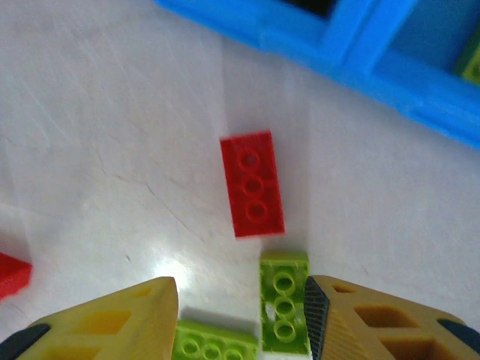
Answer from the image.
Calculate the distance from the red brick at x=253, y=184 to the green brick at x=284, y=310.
Roughly 3.3 inches.

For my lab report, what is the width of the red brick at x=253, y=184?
Around 1.3 inches across.

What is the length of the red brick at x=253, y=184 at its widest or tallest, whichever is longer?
It comes to about 2.5 inches.

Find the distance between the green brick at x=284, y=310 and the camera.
I'd say 7.4 inches.

